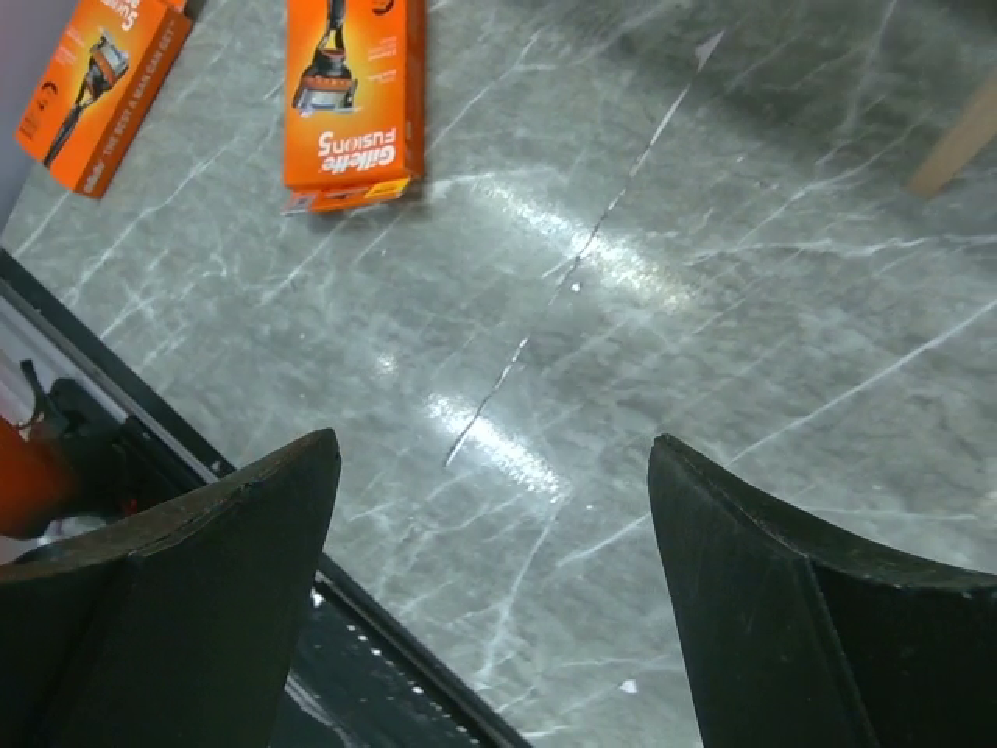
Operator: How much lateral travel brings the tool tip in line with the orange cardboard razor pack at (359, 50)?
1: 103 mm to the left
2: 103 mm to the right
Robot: 1: 103 mm to the left
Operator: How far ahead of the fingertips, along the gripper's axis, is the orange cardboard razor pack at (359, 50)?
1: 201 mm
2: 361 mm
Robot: 2: 361 mm
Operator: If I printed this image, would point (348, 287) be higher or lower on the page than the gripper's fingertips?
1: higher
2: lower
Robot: 1: higher
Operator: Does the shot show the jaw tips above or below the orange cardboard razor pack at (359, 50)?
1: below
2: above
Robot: 1: below
